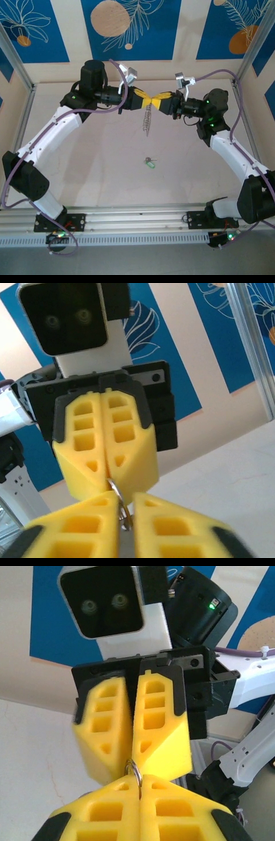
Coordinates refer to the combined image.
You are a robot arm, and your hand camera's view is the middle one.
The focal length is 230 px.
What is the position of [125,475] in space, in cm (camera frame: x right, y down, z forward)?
(-0.5, 2.3, 9.5)

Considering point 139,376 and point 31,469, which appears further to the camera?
point 31,469

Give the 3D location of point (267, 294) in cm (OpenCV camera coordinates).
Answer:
(35.5, -34.4, 63.1)

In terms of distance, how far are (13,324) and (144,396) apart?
2.332ft

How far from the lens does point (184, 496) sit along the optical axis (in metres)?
0.649

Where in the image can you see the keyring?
(121,503)

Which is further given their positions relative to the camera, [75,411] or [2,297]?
[2,297]

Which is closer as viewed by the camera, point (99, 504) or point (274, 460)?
point (99, 504)

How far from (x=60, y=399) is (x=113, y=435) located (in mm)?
45

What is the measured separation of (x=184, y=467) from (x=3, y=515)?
36.24 inches

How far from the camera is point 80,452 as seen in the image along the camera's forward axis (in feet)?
0.339

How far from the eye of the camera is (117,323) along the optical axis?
0.455 ft

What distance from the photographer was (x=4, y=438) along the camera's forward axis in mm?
405

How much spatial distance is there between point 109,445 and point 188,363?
0.714 m

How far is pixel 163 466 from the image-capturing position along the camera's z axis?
0.855 meters

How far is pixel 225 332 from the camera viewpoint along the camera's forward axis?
2.471ft

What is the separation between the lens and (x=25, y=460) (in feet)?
2.544

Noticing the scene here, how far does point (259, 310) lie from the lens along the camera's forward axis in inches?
27.18
